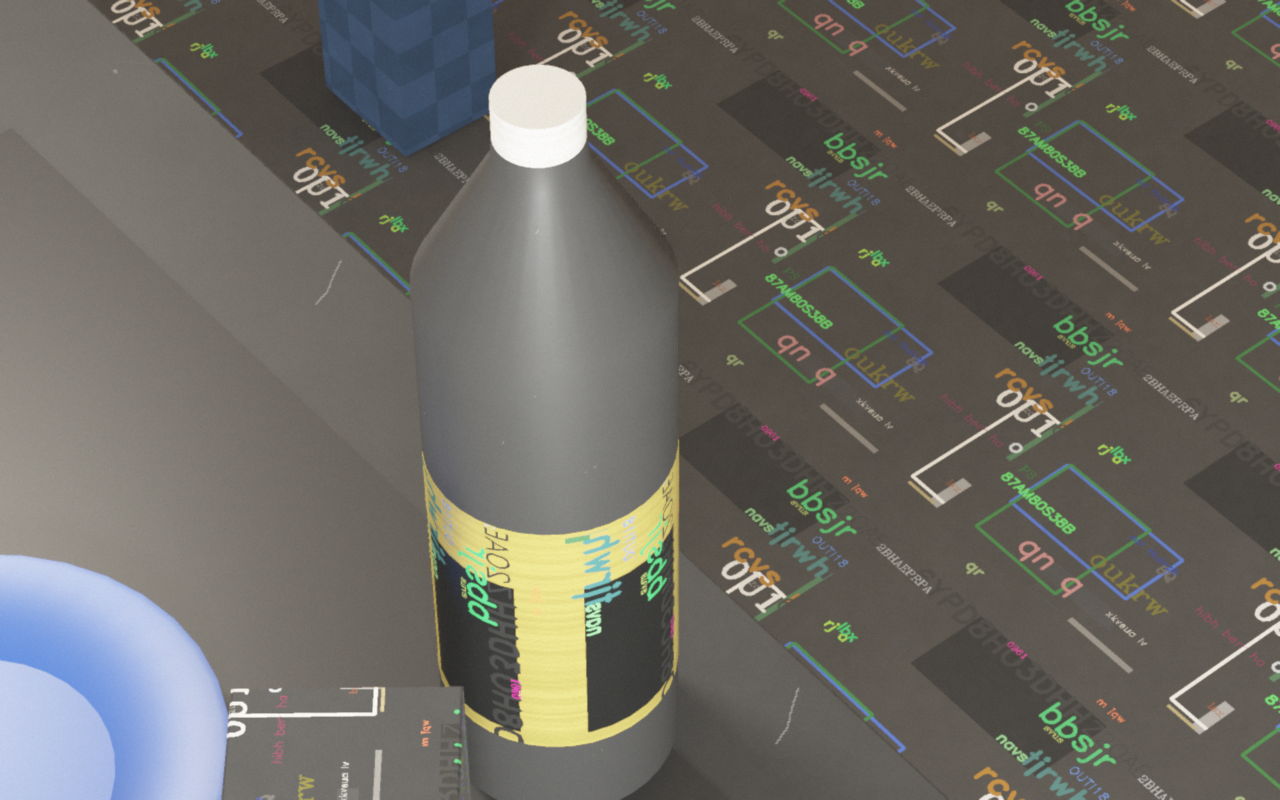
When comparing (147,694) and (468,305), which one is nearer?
(468,305)

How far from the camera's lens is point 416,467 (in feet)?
4.541

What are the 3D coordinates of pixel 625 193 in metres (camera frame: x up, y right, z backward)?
(0.066, -0.005, -1.109)

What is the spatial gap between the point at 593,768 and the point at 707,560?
4.057 ft

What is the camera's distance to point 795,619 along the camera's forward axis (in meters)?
2.445

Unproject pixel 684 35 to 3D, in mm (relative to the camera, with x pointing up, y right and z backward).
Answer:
(304, 37, -2879)

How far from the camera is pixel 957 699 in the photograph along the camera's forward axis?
2.395 meters

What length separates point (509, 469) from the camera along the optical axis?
1.131m

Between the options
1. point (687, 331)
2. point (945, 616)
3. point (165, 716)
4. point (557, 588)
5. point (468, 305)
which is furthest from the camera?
point (687, 331)

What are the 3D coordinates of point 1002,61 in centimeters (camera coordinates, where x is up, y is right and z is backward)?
(28.0, 30.0, -285.4)

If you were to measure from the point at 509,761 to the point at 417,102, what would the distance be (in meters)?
1.544

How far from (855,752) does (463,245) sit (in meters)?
0.295

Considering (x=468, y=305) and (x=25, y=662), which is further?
(x=25, y=662)

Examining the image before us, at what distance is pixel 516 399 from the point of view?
1105mm

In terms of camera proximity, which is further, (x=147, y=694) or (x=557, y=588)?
(x=147, y=694)

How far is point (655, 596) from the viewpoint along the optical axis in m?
1.204

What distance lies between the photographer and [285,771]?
102.6 cm

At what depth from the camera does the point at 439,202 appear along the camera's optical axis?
274.2cm

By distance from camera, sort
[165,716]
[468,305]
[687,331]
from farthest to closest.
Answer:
[687,331]
[165,716]
[468,305]

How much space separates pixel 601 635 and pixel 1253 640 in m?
1.314

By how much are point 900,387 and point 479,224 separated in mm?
1532

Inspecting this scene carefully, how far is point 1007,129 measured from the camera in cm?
279.6

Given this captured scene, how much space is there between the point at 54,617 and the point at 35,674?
0.078ft
